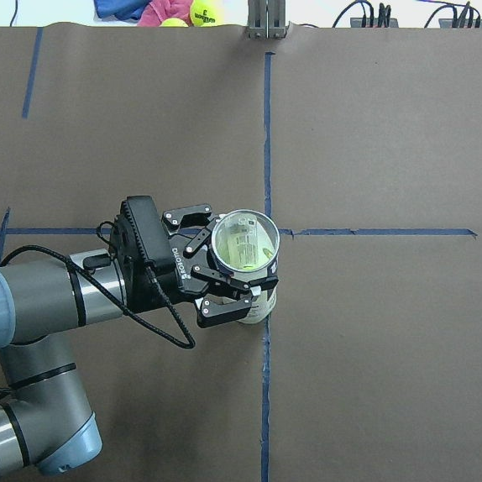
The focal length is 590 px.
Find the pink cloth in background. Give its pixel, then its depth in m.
(158, 11), 1.157 m
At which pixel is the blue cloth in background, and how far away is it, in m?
(105, 10), 1.180 m
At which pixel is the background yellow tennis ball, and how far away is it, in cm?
(201, 13), 112.1 cm
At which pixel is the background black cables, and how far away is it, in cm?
(468, 17), 112.5 cm
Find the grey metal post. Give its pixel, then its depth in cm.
(266, 18), 99.1 cm
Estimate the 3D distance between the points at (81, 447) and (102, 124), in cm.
55.9
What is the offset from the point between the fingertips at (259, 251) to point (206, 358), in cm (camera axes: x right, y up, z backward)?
-7.9, -13.9, -12.6
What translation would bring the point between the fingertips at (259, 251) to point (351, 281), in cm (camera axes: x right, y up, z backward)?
12.9, -3.0, -16.7
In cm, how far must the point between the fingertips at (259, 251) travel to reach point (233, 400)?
22.5
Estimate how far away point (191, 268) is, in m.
0.649
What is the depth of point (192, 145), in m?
0.951
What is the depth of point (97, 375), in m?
0.820
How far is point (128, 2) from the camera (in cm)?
117.1
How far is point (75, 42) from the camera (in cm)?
101.9
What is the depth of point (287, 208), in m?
0.911
